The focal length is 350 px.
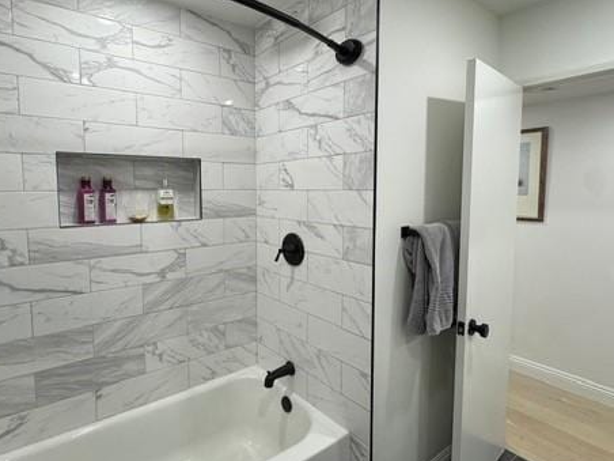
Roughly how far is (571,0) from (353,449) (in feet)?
7.43

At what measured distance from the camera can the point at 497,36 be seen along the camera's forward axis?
2015 mm

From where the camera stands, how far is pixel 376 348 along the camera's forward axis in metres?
1.53

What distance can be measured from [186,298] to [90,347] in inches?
19.1

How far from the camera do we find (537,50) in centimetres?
188

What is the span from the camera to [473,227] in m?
1.59

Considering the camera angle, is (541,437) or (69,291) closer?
(69,291)

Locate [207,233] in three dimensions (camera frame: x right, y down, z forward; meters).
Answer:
(-0.55, 0.01, 1.85)

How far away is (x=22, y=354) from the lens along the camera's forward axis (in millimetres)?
1345

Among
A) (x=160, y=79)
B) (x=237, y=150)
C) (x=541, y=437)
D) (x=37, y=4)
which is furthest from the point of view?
(x=541, y=437)

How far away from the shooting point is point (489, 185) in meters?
1.68

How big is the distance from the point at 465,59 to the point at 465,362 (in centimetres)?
142

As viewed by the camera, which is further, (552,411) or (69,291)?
(552,411)

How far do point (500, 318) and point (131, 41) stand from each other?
2256 mm

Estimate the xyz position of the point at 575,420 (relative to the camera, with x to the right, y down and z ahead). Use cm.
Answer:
(167, 120, 252)

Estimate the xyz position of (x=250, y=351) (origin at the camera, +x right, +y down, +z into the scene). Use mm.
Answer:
(-351, 718, 2114)

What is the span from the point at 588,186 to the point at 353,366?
7.24 ft

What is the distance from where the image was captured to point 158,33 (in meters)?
1.58

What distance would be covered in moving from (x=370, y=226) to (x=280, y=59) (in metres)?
1.01

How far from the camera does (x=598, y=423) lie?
2498mm

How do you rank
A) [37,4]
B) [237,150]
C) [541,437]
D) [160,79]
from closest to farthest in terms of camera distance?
[37,4] → [160,79] → [237,150] → [541,437]

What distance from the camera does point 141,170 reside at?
1699 millimetres

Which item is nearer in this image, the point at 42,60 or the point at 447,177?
the point at 42,60
